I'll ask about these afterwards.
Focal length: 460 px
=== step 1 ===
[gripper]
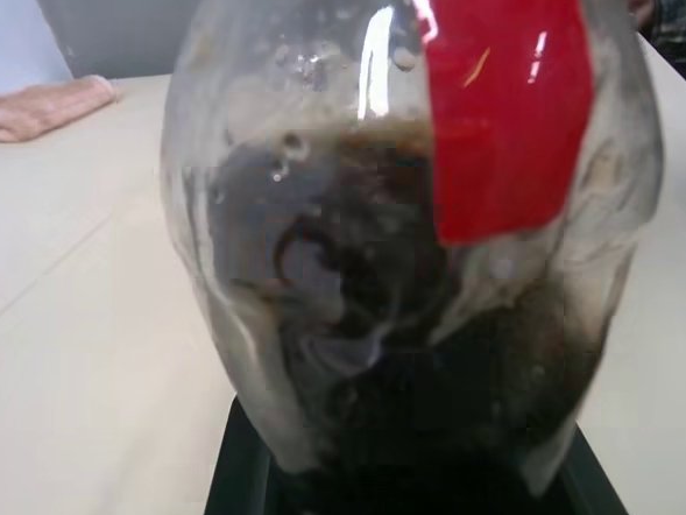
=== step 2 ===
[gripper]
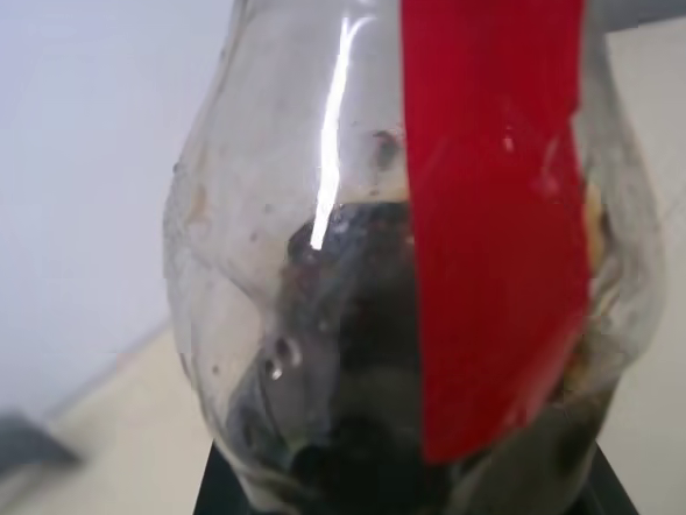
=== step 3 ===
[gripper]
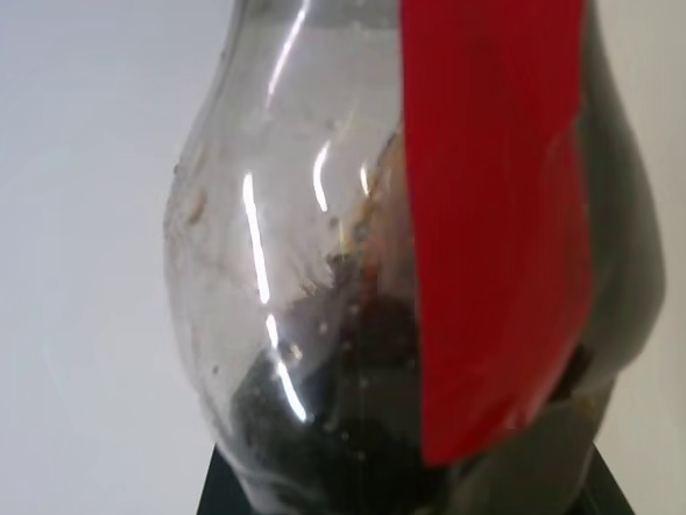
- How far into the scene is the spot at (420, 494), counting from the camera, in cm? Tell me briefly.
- 6.4 cm.
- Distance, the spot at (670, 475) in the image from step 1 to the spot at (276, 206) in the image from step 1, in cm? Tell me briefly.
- Somewhere around 14.8 cm.
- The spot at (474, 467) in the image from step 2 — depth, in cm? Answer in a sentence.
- The spot at (474, 467) in the image from step 2 sits about 6.8 cm away.
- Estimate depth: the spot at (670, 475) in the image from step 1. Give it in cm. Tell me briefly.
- Looks like 14.4 cm.
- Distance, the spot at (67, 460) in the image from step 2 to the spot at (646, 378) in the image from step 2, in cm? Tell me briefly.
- Straight line: 46.5 cm.
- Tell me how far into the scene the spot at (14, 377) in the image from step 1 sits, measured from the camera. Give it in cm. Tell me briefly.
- Roughly 22.1 cm.
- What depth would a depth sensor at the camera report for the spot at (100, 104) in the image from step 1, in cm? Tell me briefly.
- About 62.9 cm.
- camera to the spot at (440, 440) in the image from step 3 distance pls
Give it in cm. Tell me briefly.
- Around 7.4 cm.
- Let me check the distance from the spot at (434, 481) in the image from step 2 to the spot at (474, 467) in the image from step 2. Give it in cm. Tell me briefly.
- Looks like 0.7 cm.
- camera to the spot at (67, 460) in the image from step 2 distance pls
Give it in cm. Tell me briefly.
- Somewhere near 41.6 cm.
